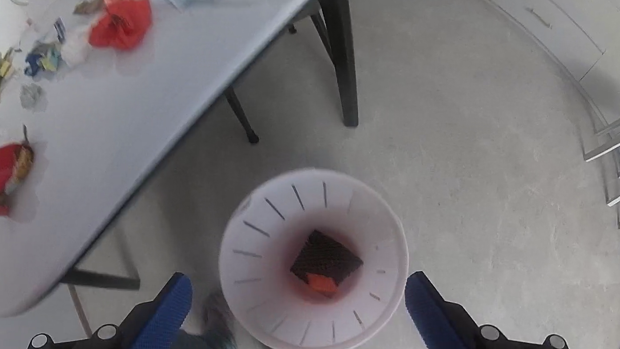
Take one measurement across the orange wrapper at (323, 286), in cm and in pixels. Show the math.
Actual span ≈ 6.8 cm
Edge pixels: (306, 281), (338, 290)
Apparent span = √((338 − 306)² + (290 − 281)²) = 33 px
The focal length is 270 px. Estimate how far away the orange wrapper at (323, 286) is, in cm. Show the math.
Distance from the camera = focal length × actual span / apparent span = 270 × 6.8 / 33 = 55.6 cm
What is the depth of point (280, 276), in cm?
53.2
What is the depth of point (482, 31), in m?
0.982
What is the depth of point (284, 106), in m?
1.005
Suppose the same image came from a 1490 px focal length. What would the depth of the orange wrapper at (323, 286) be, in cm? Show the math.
Distance from the camera = focal length × actual span / apparent span = 1490 × 6.8 / 33 = 307.0 cm
